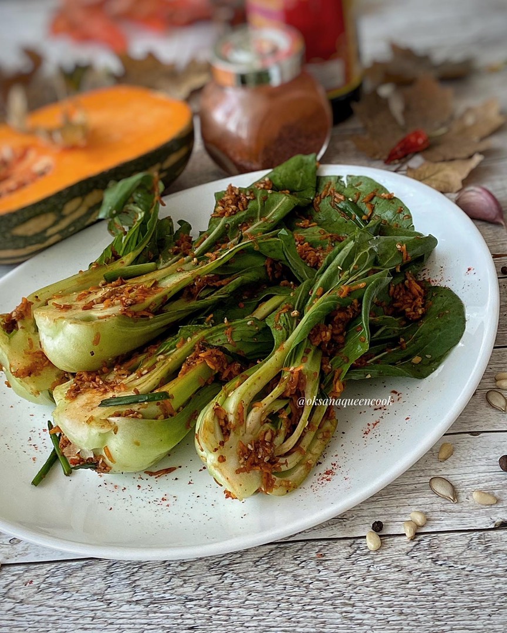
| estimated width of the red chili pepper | 12 mm |
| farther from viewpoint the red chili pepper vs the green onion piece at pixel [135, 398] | the red chili pepper |
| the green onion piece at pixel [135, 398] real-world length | 32 mm |
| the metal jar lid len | 56 mm |
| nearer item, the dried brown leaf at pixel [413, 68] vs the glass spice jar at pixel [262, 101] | the glass spice jar |
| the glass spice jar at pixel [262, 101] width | 77 mm |
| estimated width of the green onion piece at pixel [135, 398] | 5 mm |
